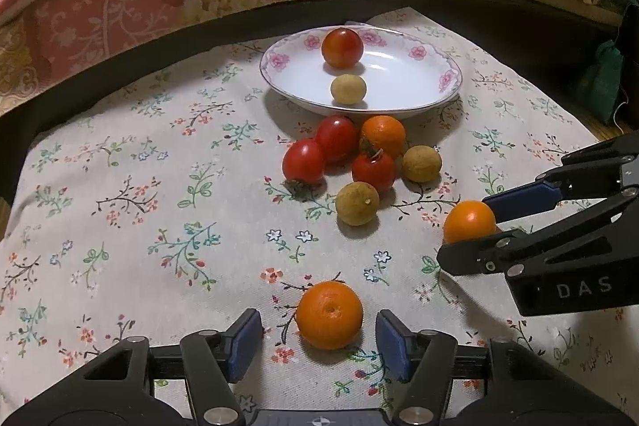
The orange at column 329, row 315 wider than 7.1 centimeters?
No
Can you tell me if the tomato at column 342, row 47 is right or left of the floral cloth at column 143, row 207 in this shot?
Right
Relative to the orange at column 329, row 315, which way is the white flowered plate at column 428, row 73 in the photo: right or left?
Right
